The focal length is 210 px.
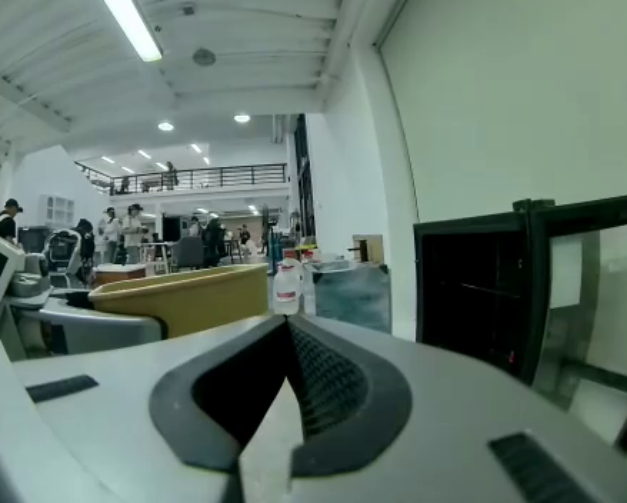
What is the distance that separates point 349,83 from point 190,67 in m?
1.65

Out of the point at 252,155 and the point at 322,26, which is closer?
the point at 322,26

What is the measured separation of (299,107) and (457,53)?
1937 millimetres

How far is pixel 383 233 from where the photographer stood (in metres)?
1.50

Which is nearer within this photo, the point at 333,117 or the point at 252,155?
the point at 333,117

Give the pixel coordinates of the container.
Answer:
(173, 299)

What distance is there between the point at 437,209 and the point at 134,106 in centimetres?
335.0

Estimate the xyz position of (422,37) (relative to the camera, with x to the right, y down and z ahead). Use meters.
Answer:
(0.719, -1.235, 0.864)

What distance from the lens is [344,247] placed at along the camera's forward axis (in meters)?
2.32

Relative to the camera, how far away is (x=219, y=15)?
97.4 centimetres

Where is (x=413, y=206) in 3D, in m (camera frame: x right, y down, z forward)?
(0.695, -0.291, 1.422)

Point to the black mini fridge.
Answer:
(483, 287)

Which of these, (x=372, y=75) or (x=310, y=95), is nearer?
(x=372, y=75)

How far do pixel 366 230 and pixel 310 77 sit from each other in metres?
1.88

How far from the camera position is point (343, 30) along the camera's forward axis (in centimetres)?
121.2

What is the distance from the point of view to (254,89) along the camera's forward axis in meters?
2.08

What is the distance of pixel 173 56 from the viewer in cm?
126.9

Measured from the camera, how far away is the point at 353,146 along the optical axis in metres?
1.74

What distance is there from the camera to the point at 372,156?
1.47 meters
